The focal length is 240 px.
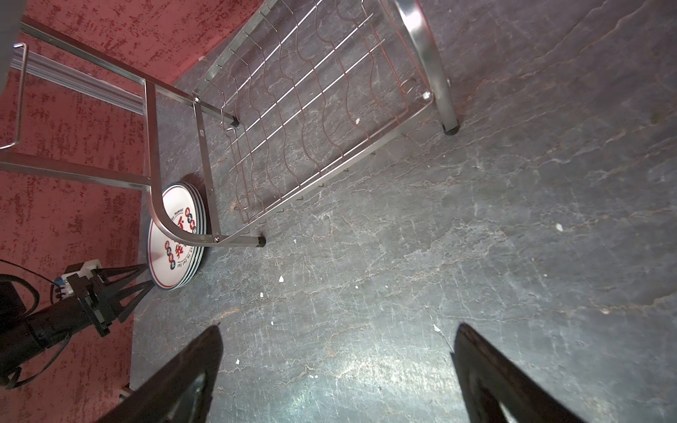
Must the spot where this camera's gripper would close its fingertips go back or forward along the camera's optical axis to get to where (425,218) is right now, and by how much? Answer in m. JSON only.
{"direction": "forward", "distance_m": 0.167}

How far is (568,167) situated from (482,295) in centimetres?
12.9

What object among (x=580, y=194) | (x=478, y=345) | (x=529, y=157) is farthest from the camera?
(x=529, y=157)

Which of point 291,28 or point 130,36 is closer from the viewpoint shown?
point 291,28

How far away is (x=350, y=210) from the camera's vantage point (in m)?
0.311

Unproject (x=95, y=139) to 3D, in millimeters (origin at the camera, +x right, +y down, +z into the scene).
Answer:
(-637, -168, 633)

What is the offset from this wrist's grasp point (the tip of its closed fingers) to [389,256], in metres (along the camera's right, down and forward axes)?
(0.065, 0.003, 0.183)

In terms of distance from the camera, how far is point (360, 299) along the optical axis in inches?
11.47

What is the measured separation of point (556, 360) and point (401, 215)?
172mm

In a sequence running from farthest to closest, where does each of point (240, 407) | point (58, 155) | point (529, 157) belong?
point (58, 155)
point (240, 407)
point (529, 157)

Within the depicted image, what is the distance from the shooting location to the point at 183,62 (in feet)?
1.979

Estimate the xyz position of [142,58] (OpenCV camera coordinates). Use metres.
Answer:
(-0.473, -0.341, 0.584)

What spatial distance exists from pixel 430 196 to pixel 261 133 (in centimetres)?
30.2

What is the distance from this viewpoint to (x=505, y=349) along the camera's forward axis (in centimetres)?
21.5

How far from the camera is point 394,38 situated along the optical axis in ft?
0.998

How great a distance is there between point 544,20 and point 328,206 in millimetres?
285

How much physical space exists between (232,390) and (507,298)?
42.1 cm

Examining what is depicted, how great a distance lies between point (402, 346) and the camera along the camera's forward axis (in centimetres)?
26.0

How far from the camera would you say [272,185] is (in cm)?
39.1

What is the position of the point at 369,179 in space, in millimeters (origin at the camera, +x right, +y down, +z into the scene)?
(45, -33, 302)

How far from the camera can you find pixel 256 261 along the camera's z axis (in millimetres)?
392

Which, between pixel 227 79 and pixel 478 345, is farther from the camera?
pixel 227 79

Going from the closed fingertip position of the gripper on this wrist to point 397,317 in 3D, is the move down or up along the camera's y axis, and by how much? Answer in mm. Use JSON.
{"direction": "down", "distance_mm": 65}

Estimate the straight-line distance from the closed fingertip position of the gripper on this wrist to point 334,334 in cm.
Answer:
23.3

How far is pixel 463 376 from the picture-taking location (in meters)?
0.089

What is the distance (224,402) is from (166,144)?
56.0 cm

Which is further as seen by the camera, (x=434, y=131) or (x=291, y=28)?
(x=291, y=28)
